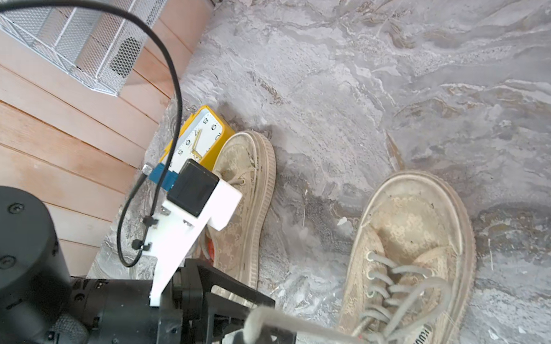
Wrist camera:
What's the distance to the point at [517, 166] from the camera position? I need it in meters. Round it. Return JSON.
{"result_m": 0.28}
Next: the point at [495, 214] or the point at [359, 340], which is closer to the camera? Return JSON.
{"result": "point at [359, 340]"}
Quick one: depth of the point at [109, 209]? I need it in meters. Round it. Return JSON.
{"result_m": 0.62}
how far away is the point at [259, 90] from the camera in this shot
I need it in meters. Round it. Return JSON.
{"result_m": 0.51}
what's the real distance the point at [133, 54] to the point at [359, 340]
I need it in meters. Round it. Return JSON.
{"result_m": 0.54}
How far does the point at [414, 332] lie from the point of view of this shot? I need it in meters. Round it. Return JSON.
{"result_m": 0.22}
